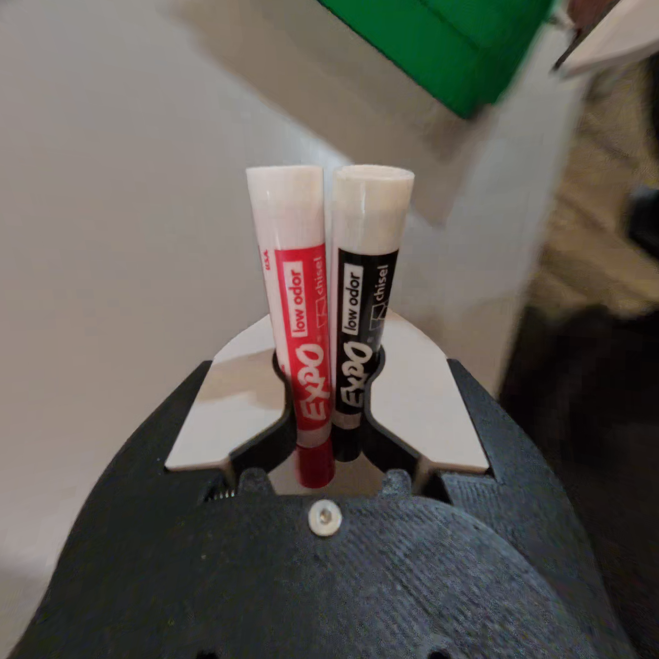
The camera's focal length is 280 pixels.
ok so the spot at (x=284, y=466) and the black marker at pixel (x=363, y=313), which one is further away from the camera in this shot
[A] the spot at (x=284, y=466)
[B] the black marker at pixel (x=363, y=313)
[A]
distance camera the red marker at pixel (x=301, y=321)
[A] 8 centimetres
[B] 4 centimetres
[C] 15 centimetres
[A]
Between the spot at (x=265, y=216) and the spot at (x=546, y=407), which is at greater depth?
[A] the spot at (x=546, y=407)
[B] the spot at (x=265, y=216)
[A]
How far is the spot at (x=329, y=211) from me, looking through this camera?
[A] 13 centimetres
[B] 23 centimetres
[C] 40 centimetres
[B]
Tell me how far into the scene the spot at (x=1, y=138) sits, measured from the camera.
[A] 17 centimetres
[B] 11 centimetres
[A]
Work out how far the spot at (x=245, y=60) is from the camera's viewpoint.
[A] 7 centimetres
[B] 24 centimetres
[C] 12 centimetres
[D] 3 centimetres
[B]
